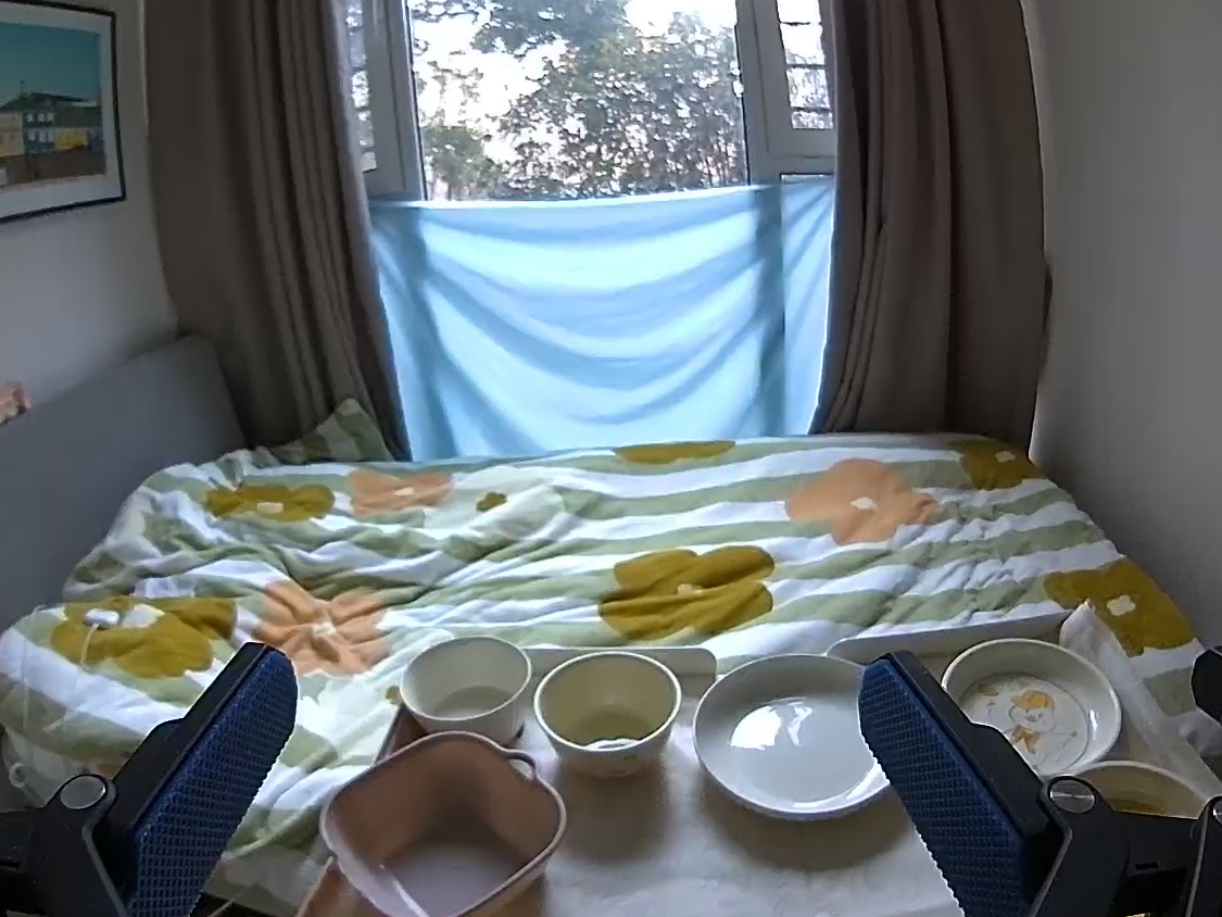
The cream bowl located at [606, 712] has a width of 12 cm.
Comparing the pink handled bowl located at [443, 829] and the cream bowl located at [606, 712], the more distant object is the cream bowl.
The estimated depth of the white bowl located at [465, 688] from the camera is 60 cm.
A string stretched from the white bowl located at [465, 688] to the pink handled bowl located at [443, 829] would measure 16 cm.
